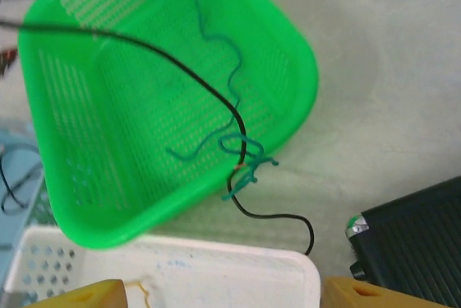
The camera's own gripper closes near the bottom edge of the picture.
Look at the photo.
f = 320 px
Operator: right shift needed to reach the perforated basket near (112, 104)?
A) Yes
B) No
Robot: B
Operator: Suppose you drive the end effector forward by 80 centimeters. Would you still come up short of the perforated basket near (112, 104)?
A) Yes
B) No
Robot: B
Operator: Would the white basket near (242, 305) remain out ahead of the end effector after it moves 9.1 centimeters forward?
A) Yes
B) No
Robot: A
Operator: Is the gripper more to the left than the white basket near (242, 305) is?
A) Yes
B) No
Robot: A
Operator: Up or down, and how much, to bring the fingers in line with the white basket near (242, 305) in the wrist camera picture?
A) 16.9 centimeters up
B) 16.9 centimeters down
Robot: B
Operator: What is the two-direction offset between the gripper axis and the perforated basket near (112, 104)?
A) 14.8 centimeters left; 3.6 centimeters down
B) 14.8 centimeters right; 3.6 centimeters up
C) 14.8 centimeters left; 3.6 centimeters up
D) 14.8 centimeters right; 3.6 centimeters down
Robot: A
